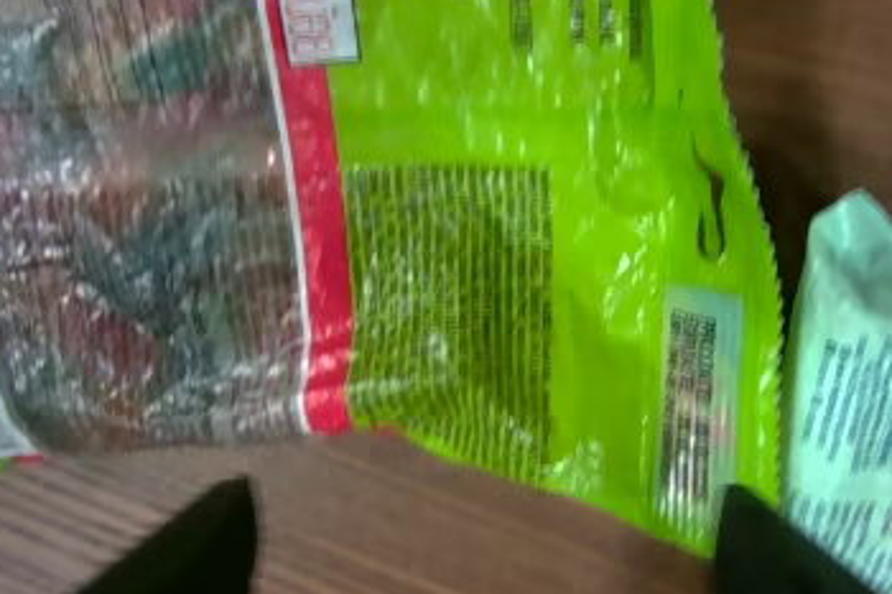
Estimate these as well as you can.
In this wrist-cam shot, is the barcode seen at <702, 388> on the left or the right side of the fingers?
right

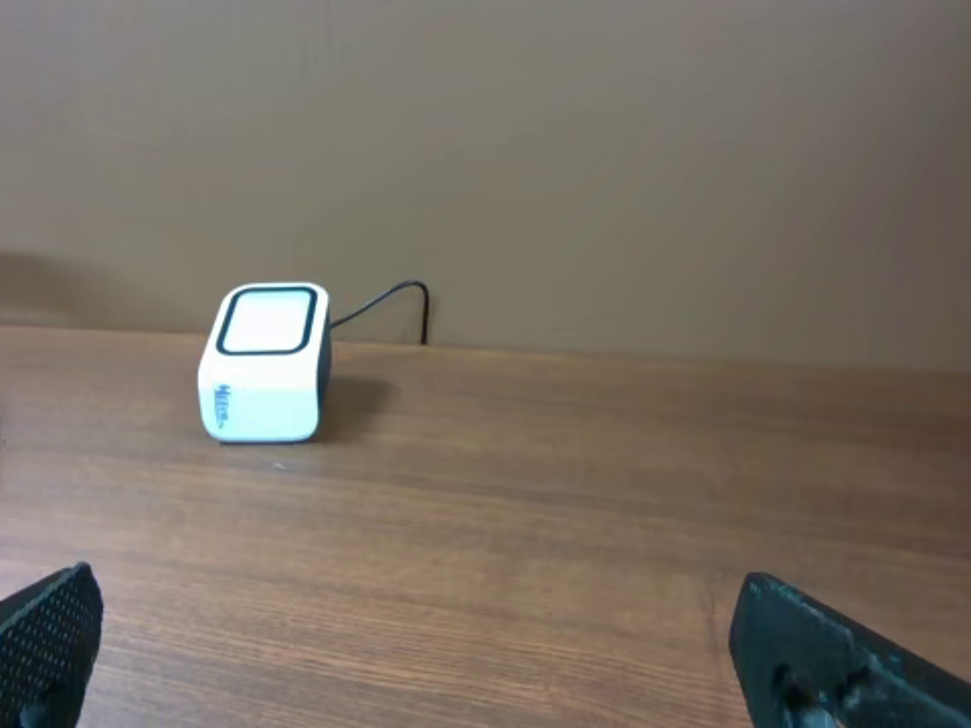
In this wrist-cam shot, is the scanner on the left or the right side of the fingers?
left

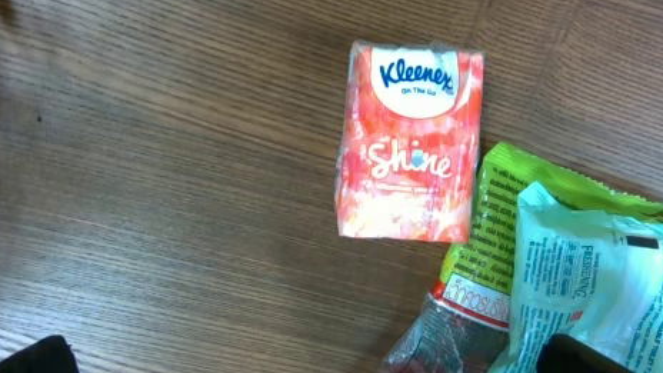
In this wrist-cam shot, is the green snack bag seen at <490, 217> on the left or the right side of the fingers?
right

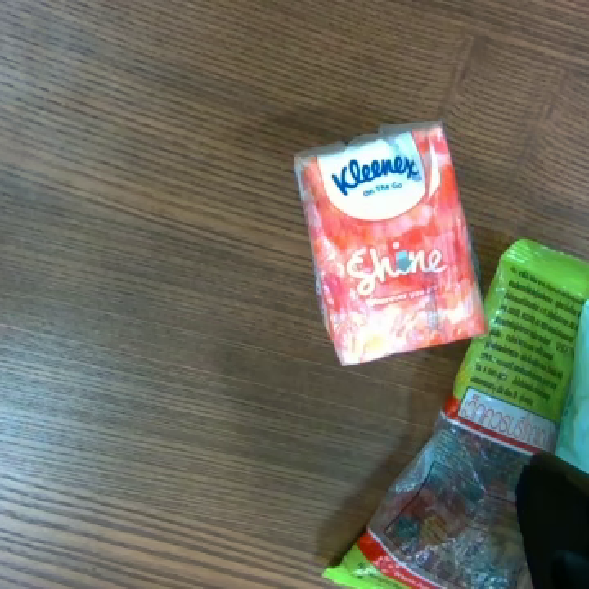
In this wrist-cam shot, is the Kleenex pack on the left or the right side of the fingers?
right

